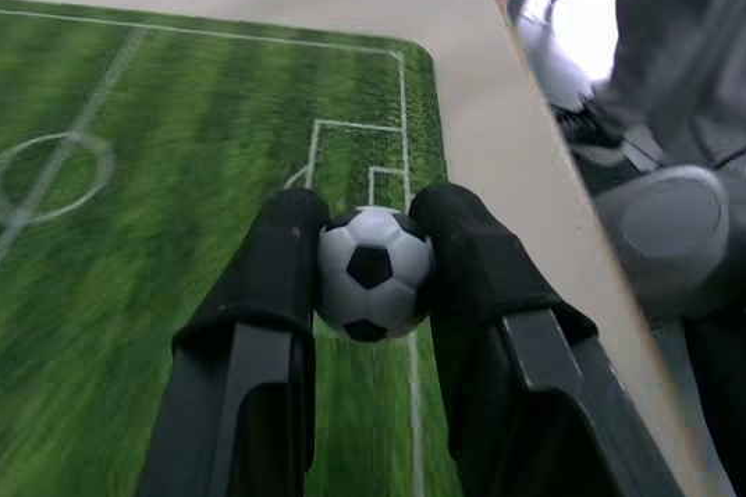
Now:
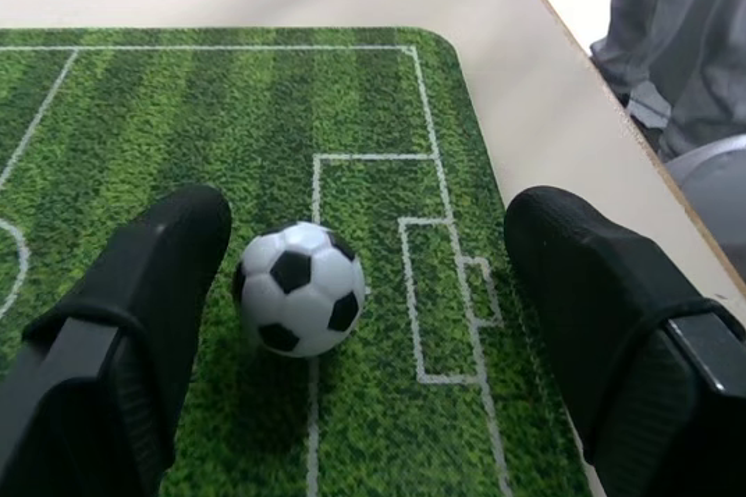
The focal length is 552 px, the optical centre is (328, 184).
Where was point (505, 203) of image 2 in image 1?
[447, 165]
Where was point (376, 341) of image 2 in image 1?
hidden
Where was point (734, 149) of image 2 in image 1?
[675, 177]
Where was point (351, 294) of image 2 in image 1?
moved
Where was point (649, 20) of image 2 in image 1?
[648, 67]
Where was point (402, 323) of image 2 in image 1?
hidden
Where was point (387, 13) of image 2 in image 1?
[386, 26]
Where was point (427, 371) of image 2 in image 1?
hidden
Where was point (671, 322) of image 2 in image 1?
on the gripper
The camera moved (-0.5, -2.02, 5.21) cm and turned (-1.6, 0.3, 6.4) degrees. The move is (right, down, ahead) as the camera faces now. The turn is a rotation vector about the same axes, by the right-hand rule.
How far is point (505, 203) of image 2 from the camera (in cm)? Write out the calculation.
Same point in image 1: (447, 165)
Lens distortion: small
With the camera's turn undone = (447, 165) rotated by (1.6, -0.3, -6.4) degrees = (440, 137)
Shift in y = 137 - 203 = -66 px
Pixels from centre = 137 - 184 = -47 px
Depth = (focal length × move down - pixels from centre × move ahead) / shift = (552 × (-2.02) - (-47) × 5.21) / (-66) = (-1115.04 - (-244.87)) / (-66) = -870.17 / (-66) = 13.2 cm
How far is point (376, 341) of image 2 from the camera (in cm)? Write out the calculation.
Same point in image 1: hidden, so can't triangulate
Estimated depth ≈ 10.8 cm
